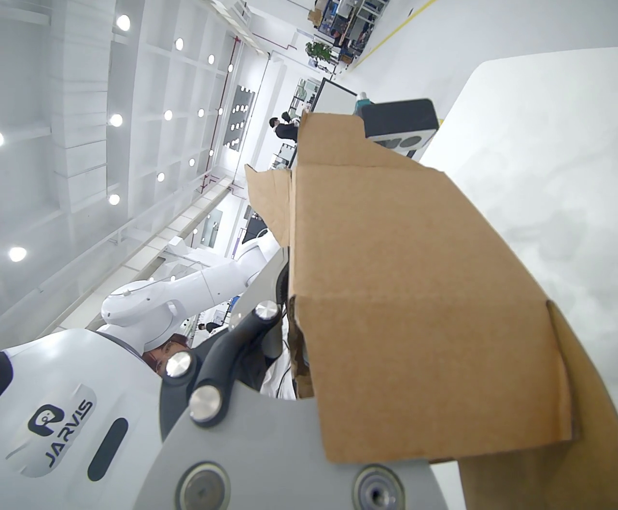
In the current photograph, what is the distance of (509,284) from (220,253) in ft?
22.787

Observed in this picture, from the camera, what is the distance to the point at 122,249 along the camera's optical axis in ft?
17.213

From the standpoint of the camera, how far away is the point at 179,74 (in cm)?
495.5

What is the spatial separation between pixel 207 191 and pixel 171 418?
7.644 m

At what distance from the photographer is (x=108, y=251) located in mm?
4853

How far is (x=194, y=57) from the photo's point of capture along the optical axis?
5.115 meters

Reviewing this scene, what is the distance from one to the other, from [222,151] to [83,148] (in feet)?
12.003

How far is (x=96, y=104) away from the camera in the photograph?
358.8cm

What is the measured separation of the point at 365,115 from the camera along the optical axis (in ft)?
0.616

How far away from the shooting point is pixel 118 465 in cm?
24.8

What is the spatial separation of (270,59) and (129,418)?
317.66 inches

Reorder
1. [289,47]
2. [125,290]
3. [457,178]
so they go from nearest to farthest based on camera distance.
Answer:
[457,178] < [125,290] < [289,47]

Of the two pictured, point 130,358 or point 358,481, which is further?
point 130,358

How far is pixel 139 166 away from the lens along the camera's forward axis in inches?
194.90

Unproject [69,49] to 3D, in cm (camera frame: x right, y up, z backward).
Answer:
(-324.1, 275.1, -280.8)

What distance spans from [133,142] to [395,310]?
19.828ft

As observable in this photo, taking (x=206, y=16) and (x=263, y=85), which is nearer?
(x=206, y=16)

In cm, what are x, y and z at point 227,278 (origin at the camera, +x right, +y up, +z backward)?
(-17.0, -7.8, -53.2)

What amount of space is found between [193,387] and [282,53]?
8068mm

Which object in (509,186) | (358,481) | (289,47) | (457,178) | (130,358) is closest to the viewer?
(358,481)

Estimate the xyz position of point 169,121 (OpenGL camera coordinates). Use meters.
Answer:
(-3.101, 2.900, -5.272)

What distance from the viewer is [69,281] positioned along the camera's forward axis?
13.411ft

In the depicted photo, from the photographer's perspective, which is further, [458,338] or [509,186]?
[509,186]
